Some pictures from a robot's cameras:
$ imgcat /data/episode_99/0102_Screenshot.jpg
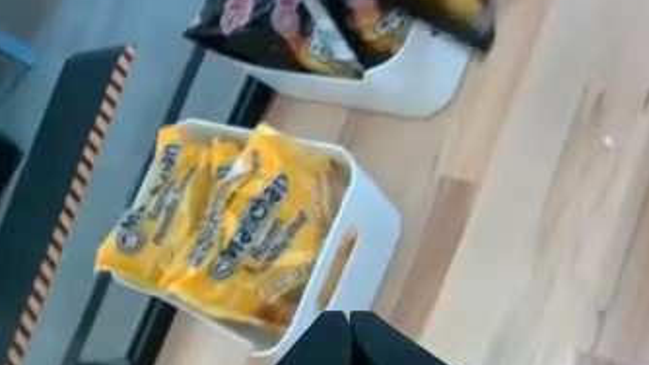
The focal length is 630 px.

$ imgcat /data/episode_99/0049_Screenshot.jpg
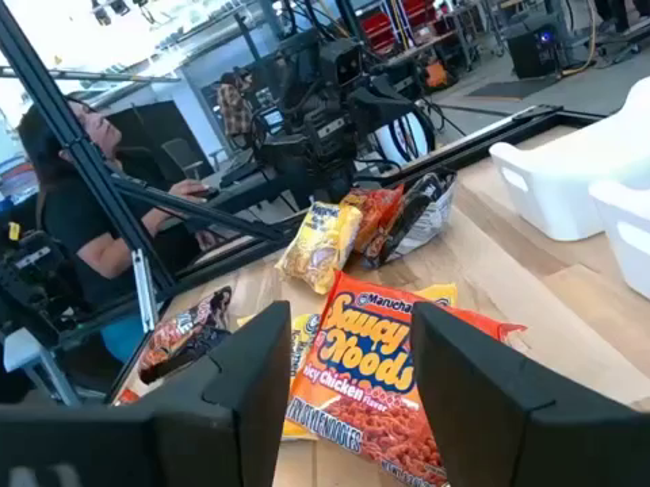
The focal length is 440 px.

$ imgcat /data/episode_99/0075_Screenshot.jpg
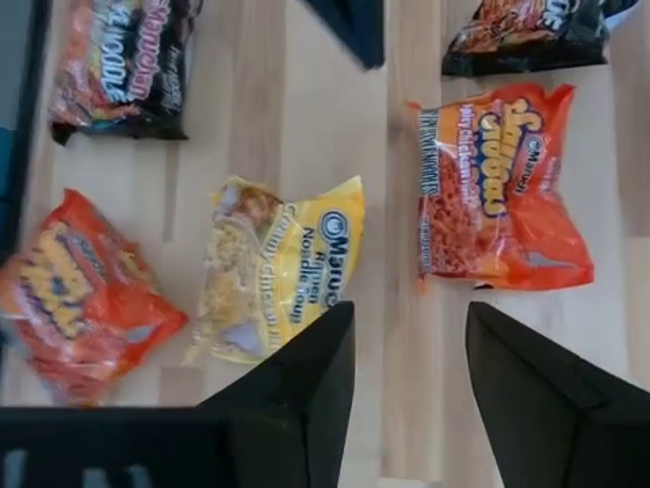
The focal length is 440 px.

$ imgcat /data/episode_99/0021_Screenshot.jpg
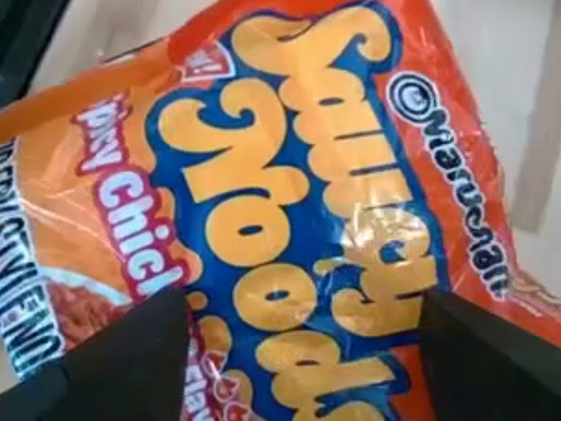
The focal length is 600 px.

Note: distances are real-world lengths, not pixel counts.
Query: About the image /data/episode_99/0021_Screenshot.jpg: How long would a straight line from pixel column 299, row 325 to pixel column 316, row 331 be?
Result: 0.003 m
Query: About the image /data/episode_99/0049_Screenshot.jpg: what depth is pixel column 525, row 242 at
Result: 0.432 m
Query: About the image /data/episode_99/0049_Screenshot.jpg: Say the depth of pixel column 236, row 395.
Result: 0.061 m
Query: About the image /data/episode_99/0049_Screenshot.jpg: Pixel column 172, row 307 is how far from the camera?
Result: 0.772 m
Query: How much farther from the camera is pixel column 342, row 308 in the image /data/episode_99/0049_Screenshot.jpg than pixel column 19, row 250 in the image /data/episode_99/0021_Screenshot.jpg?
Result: 0.214 m
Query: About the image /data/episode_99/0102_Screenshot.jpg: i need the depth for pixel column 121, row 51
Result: 2.311 m
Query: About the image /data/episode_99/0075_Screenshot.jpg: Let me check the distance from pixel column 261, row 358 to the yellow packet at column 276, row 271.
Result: 0.064 m
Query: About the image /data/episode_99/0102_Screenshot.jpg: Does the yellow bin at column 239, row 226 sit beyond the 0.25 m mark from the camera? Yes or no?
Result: Yes
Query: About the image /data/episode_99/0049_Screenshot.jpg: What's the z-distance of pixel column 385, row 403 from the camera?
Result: 0.254 m
